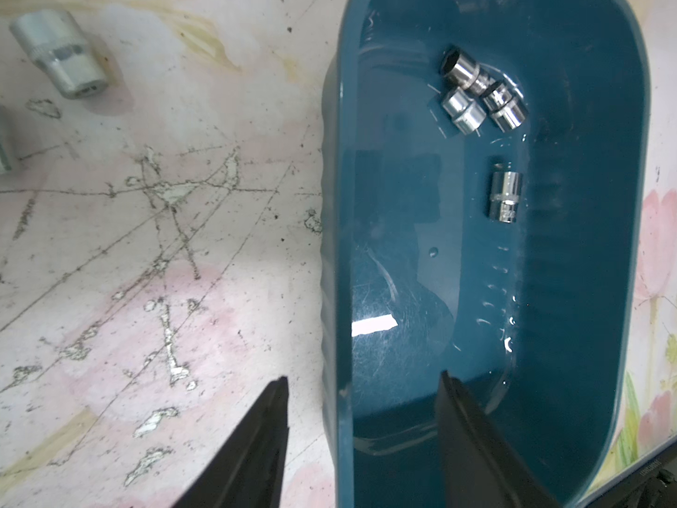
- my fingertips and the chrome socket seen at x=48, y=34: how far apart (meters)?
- 0.152 m.
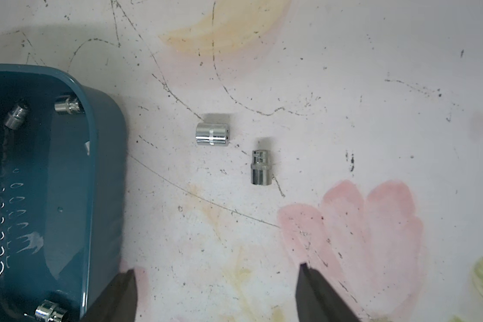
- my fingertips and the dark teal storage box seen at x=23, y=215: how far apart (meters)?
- 0.284 m.
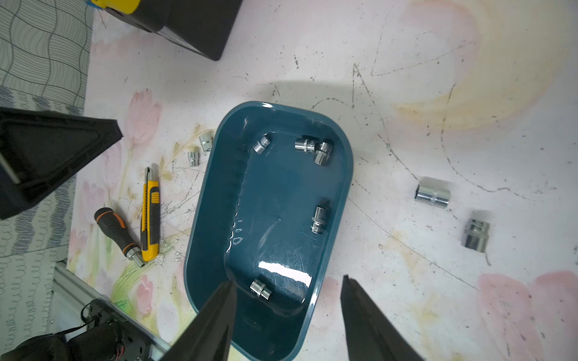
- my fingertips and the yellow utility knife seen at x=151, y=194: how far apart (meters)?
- 0.366 m.
